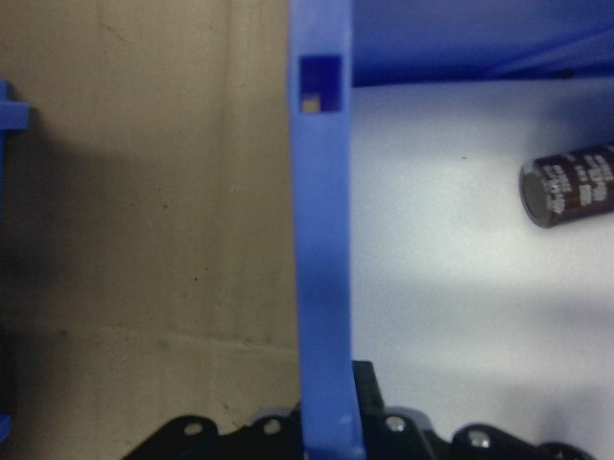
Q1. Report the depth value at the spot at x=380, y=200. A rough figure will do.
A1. about 9 in

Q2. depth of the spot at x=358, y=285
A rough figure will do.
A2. about 10 in

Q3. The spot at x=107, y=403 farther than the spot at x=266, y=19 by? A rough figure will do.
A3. about 2 in

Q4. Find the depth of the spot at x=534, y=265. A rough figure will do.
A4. about 9 in

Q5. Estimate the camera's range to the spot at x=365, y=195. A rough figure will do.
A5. about 9 in

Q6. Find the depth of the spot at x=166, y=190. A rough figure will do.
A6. about 9 in

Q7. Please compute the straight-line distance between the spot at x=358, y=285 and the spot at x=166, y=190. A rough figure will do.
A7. about 5 in

